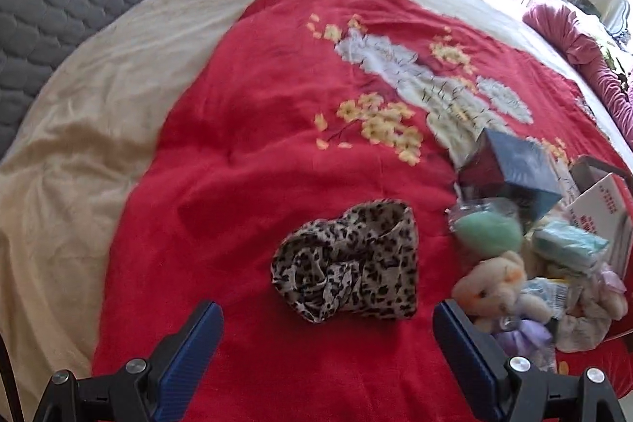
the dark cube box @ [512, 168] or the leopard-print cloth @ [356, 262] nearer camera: leopard-print cloth
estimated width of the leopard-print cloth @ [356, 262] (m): 0.063
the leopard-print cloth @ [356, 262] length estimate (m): 0.090
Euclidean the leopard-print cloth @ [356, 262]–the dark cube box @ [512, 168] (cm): 16.4
